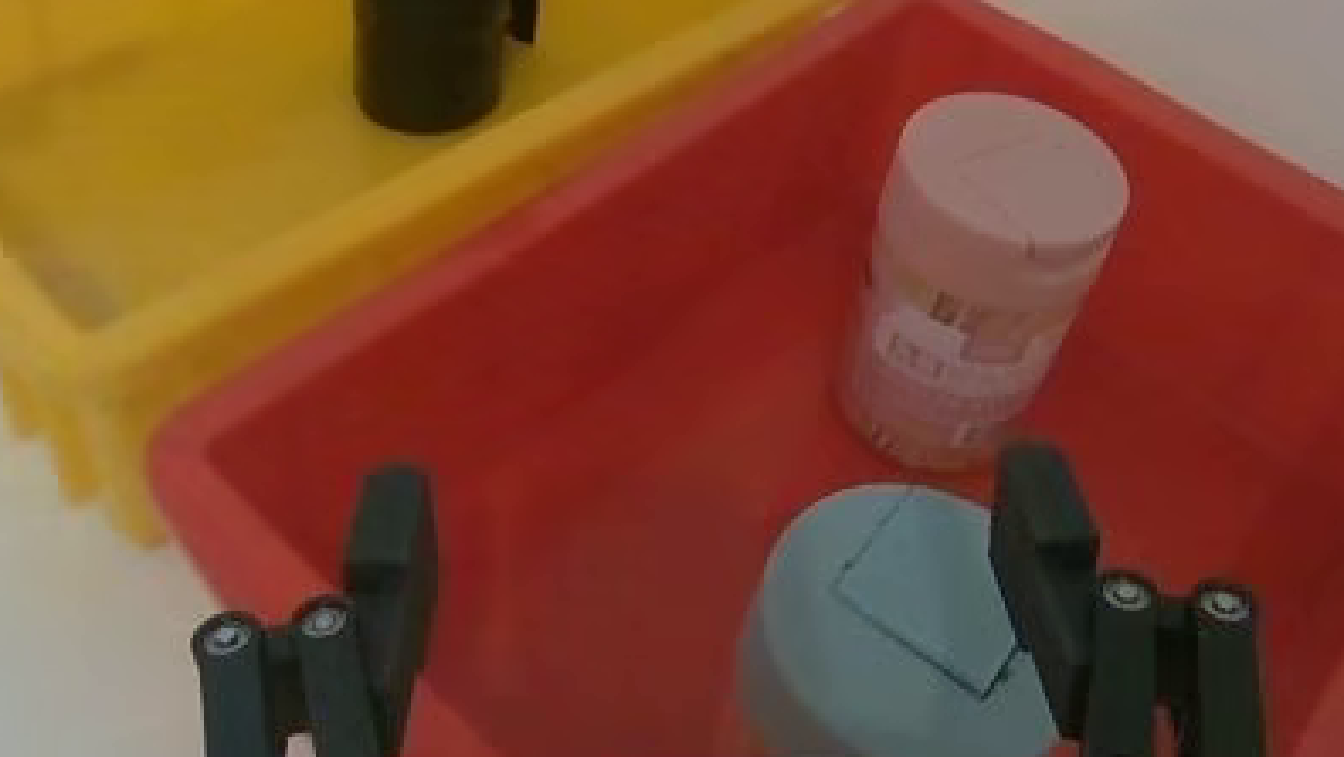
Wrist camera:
* **est. length of the pink jar at (1006, 201):** 0.088 meters
* **width (the pink jar at (1006, 201)):** 0.044 meters
